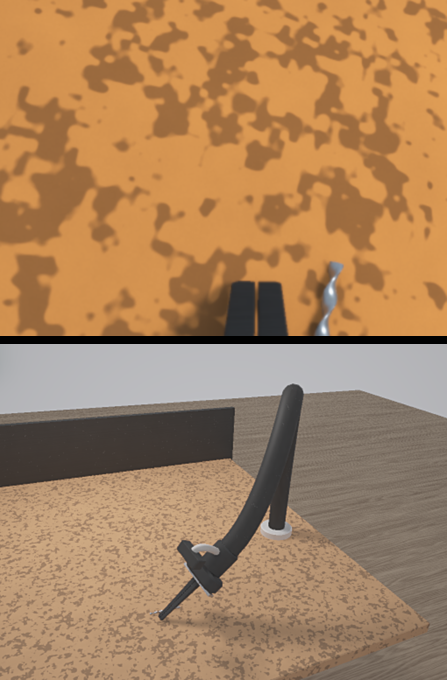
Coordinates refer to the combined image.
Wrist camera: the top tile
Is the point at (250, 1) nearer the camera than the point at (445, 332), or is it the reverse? That would be the point at (445, 332).
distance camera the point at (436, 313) I'd say 17.8 centimeters.
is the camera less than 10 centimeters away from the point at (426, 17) no
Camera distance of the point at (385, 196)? The depth is 19.2 centimeters.
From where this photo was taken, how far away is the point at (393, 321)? The camera is 17.3 centimeters from the point at (393, 321).
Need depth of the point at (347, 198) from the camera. Close to 18.8 centimeters.
